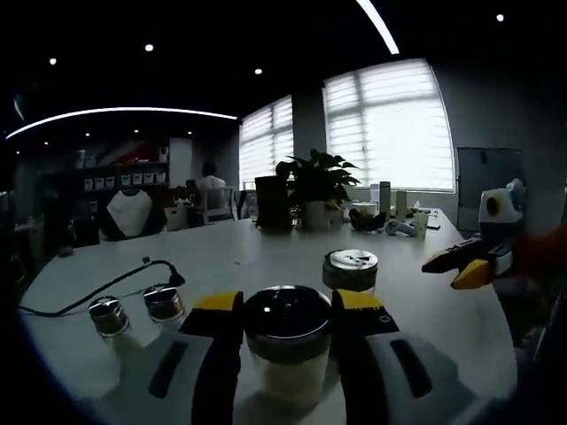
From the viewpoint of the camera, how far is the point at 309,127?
2.76 metres

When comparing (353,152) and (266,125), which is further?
(266,125)

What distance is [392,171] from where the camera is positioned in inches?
79.53

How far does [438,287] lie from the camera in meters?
0.25

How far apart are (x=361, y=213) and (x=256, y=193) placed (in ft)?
1.90

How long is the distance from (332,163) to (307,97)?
2509 mm

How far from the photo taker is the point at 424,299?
23.0cm

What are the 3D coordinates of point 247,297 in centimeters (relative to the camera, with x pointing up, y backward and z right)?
(-15.7, -30.4, -7.5)

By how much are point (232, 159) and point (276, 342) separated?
189.79 inches

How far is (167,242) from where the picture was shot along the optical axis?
638mm

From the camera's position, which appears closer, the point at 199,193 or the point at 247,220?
the point at 247,220

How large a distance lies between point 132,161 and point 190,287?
4.96 meters

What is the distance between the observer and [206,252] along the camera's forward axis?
54.1 centimetres

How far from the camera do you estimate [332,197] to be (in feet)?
2.70

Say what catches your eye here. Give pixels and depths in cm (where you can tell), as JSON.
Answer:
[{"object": "potted plant", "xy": [314, 190], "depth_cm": 82.2}, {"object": "seasoning bottle", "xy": [287, 350], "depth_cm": 7.5}, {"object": "black cable", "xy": [97, 289]}, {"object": "white worktop", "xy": [266, 252], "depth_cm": 54.4}]

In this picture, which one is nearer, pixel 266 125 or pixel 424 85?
pixel 424 85

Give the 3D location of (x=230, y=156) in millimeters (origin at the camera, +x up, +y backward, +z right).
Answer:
(1395, -4527, -1512)

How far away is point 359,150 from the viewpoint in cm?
229.8
